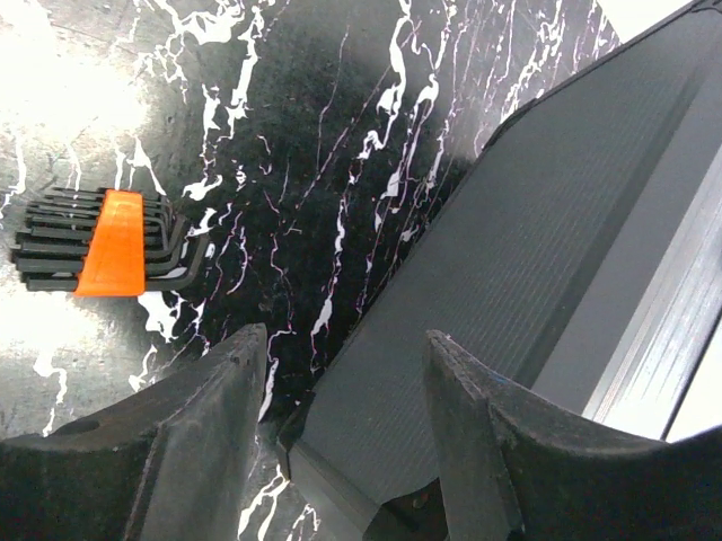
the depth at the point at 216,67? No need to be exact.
24 cm
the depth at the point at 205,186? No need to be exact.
25 cm
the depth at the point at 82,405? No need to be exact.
24 cm
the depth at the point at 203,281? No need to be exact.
27 cm
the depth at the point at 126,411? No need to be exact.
8 cm
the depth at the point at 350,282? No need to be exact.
36 cm
